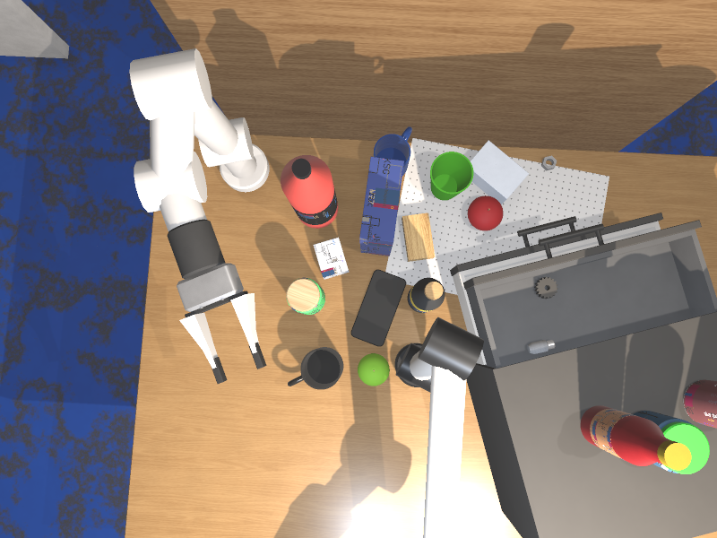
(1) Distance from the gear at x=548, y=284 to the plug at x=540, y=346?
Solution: 0.3 feet
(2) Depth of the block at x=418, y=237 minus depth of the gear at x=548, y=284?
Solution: 0.7 feet
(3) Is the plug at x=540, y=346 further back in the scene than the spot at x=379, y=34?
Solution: no
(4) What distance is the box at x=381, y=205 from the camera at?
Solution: 3.5 feet
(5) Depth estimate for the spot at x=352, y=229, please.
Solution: 4.2 feet
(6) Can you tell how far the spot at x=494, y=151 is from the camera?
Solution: 4.0 feet
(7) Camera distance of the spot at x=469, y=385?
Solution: 4.0 feet
